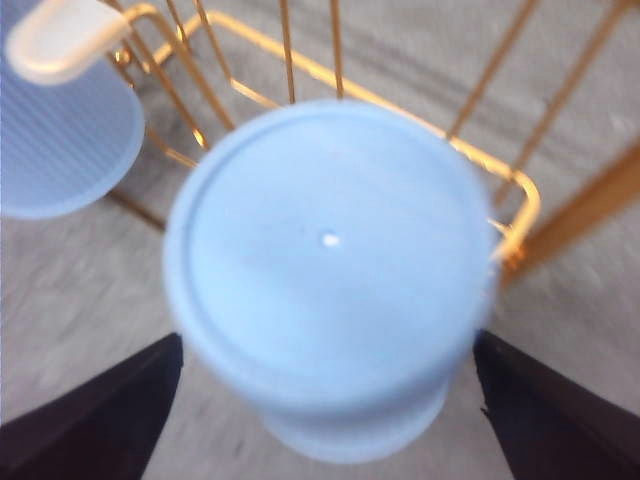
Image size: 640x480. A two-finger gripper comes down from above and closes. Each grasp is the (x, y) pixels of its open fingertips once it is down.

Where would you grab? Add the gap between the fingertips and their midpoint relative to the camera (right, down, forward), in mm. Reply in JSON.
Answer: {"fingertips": [[168, 328], [501, 239]], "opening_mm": 81, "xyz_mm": [2, 11, 107]}

